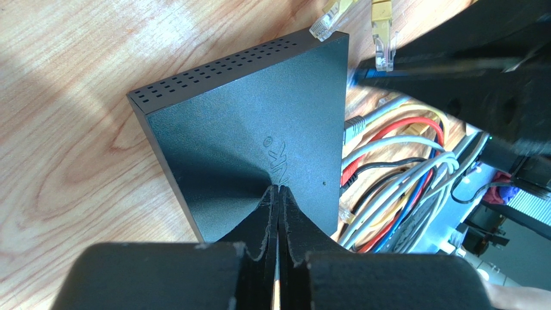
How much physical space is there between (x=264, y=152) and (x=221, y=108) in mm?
34

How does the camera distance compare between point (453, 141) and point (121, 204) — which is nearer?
point (121, 204)

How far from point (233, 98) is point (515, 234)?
17.857 feet

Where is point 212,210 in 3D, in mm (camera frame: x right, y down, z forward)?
(-31, 25, 130)

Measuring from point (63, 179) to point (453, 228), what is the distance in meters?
0.963

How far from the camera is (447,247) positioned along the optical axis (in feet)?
2.940

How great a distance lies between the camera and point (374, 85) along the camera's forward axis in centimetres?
16.4

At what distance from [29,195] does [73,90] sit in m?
0.043

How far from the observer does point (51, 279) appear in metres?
0.123

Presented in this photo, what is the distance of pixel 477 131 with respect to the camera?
0.487 m

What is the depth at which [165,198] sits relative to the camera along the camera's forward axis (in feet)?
0.462

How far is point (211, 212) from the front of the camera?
0.427 ft

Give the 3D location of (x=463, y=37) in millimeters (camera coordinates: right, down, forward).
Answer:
(74, -48, 110)

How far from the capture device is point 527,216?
3723 millimetres

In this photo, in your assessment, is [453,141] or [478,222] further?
[478,222]

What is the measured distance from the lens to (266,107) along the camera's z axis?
12.3 centimetres

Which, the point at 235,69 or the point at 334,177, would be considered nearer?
the point at 235,69

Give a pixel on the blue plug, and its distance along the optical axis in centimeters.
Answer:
(362, 74), 17.5 centimeters
